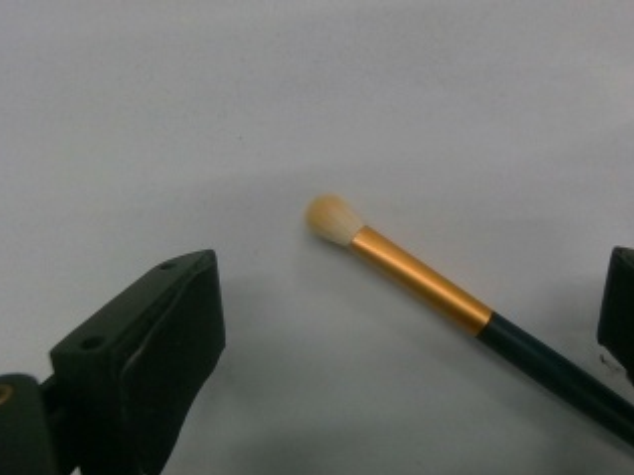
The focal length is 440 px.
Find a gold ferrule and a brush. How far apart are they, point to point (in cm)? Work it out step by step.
Gold ferrule: pixel (457, 306), depth ≈ 10.0 cm
Brush: pixel (335, 222), depth ≈ 10.7 cm
Gap across the image ≈ 3.5 cm
Depth gap = 10.7 - 10.0 = 0.7 cm
Distance = sqrt(gap across the image^2 + depth gap^2) = sqrt(3.5^2 + 0.7^2) = 3.6 cm
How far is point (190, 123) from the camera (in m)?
0.118
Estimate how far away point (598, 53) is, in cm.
12.5
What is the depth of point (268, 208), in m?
0.111
